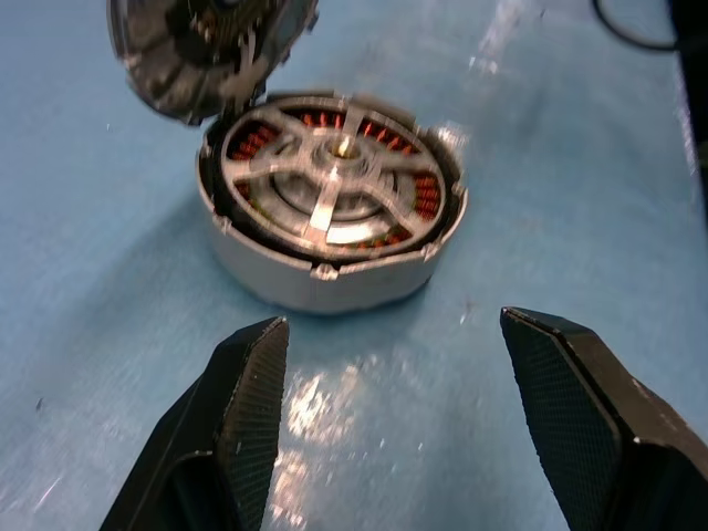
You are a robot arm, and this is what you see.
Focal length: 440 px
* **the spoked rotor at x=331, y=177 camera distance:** 16 cm.
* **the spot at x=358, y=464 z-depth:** 13 cm.
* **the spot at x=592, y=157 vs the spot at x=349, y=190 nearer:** The spot at x=349, y=190.
